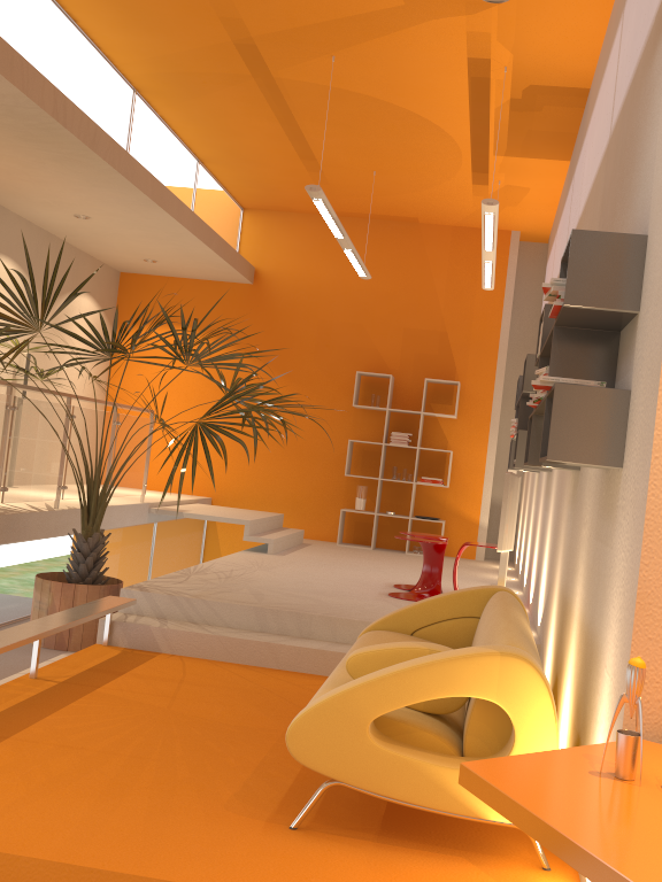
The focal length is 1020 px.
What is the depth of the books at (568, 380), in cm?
368.4
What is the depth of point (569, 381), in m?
3.67
